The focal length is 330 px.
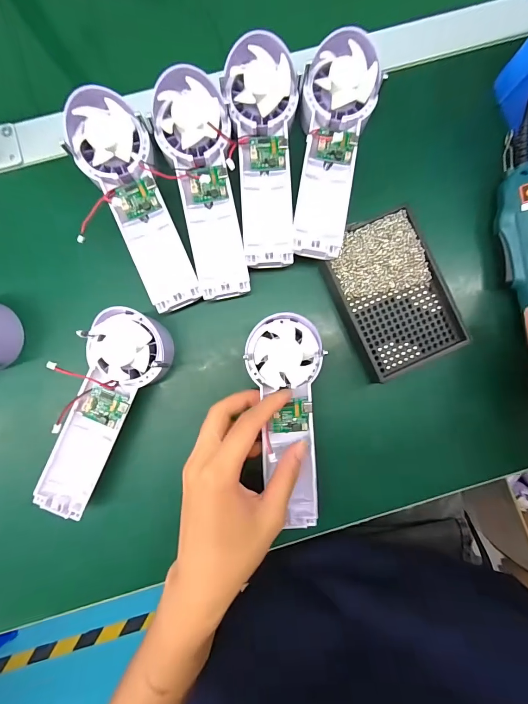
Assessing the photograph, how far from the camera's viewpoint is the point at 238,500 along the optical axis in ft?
0.738

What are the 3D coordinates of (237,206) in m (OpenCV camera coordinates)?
(-0.022, -0.124, 0.278)

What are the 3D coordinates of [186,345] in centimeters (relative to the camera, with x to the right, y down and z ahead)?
(-7.3, -0.6, 30.8)

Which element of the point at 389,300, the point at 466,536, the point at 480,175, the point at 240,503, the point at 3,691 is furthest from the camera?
the point at 3,691

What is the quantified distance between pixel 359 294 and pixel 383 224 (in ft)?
0.209

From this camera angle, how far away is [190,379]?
11.78 inches

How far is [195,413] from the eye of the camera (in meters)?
0.303

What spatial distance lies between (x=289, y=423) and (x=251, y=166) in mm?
220

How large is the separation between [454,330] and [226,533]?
9.92 inches

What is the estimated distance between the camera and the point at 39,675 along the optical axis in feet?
4.852

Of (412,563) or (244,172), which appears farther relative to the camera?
(412,563)

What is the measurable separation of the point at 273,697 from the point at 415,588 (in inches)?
5.88

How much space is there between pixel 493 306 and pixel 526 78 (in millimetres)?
192

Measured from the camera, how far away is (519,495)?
0.881 metres

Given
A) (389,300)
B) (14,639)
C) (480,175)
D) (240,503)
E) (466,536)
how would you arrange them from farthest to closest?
(14,639), (466,536), (480,175), (389,300), (240,503)

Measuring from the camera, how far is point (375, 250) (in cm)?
28.6

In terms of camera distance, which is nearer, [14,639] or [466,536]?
[466,536]

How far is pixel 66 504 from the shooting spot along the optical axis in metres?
0.271

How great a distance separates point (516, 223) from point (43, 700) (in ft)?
7.972

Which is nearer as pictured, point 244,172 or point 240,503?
point 240,503

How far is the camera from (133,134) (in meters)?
0.268

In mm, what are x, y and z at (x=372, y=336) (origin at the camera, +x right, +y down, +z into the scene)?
(97, -14, 293)

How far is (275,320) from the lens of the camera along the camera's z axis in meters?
0.273
